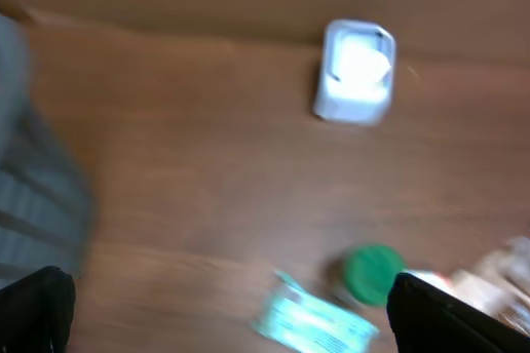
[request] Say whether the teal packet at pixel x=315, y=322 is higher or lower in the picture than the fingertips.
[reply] In the picture, the teal packet at pixel x=315, y=322 appears lower than the fingertips.
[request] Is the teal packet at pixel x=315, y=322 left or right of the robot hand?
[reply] Pretty sure it's right.
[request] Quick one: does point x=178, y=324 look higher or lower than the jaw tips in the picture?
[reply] Point x=178, y=324 is lower in the picture.
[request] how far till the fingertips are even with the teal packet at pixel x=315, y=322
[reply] 21.8 cm or so.
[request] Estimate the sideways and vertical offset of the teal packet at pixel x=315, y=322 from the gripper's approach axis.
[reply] The gripper should go 11.0 cm to the right and 28.3 cm down.
